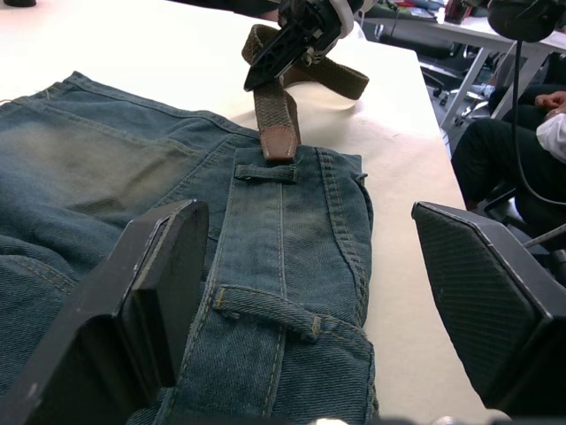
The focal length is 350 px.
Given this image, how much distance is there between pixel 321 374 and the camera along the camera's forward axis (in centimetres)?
15.9

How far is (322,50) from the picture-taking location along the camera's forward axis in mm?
320

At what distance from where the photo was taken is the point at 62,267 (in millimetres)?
200

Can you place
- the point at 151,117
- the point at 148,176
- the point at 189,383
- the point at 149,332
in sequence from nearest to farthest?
the point at 149,332 < the point at 189,383 < the point at 148,176 < the point at 151,117

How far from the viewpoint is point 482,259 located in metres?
0.070

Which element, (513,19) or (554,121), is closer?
(513,19)

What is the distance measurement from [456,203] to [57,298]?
1.091 ft

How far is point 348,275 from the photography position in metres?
0.215

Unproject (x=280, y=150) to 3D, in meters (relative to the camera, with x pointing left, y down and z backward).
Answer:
(0.001, -0.052, -0.299)

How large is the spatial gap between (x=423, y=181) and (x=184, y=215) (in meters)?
0.327

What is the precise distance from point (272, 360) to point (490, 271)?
4.62 inches

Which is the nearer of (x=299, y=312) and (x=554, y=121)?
(x=299, y=312)

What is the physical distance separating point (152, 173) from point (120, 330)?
0.837 feet

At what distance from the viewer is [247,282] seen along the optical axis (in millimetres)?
200

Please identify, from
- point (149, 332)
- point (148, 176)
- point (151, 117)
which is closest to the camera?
point (149, 332)

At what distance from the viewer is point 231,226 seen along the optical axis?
0.807 feet

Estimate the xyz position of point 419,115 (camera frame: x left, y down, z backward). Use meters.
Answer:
(-0.192, -0.133, -0.481)

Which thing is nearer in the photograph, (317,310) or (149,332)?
(149,332)

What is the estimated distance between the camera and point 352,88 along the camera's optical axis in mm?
439

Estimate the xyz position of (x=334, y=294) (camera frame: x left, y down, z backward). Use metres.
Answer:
(-0.030, 0.048, -0.200)

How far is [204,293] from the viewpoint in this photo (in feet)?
0.609

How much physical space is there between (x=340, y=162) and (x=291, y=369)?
18.6 cm

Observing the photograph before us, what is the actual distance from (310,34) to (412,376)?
275 mm
